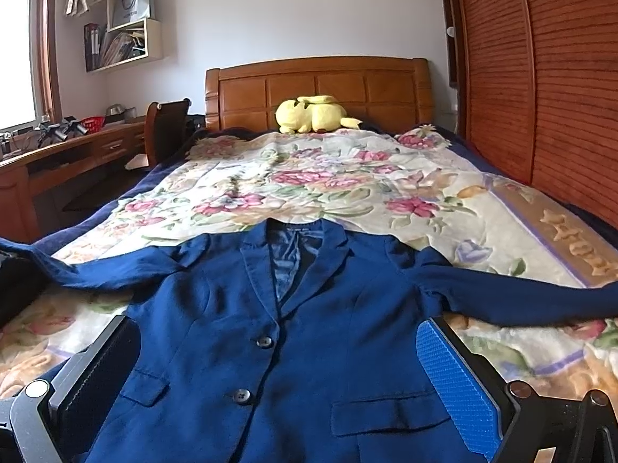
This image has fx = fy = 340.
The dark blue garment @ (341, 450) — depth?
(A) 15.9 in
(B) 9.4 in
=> (B) 9.4 in
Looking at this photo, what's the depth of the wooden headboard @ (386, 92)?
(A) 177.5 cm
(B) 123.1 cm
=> (A) 177.5 cm
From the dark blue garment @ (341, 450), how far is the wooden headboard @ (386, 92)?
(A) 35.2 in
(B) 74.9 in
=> (B) 74.9 in
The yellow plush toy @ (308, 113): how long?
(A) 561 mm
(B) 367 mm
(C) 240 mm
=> (B) 367 mm
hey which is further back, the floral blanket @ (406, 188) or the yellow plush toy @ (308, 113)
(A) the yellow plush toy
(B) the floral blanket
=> (A) the yellow plush toy
